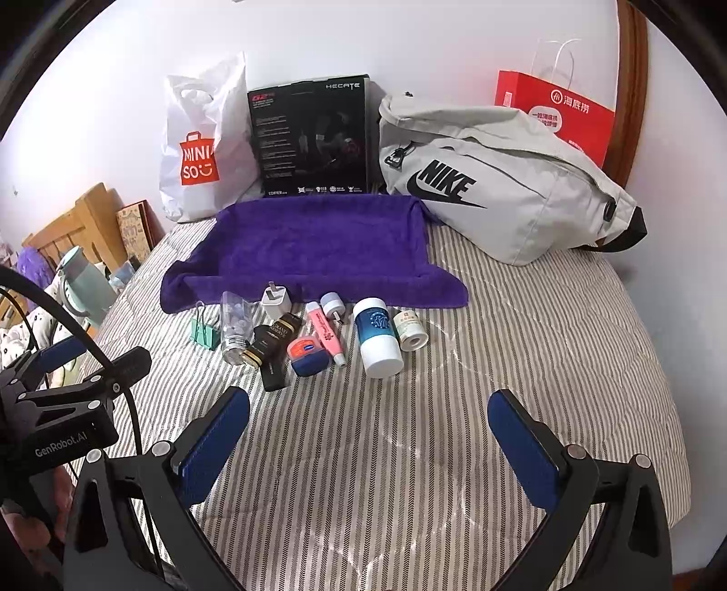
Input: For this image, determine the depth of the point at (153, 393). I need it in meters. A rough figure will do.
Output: Roughly 0.24 meters from the viewpoint.
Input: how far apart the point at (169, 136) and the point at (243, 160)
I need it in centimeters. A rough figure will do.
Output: I get 18 centimeters.
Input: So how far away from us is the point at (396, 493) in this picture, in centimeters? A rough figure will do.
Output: About 19 centimeters.
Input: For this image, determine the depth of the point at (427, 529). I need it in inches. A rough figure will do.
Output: Close to 6 inches.
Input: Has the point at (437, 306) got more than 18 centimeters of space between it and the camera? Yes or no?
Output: yes
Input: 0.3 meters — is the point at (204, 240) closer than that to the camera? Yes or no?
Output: no
